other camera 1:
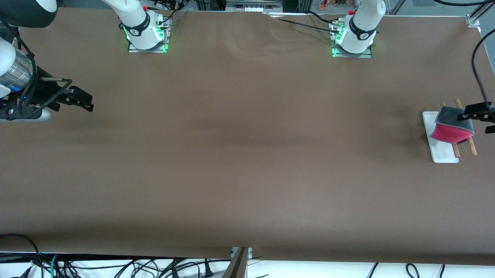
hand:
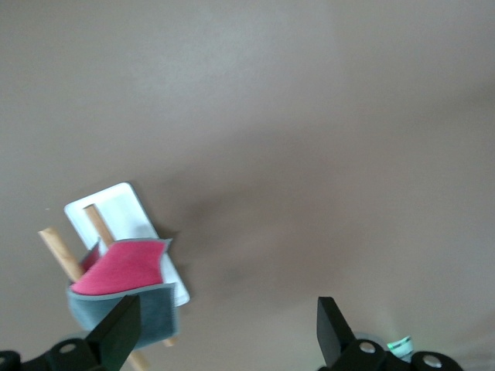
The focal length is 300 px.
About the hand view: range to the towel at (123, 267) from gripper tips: 25.4 cm
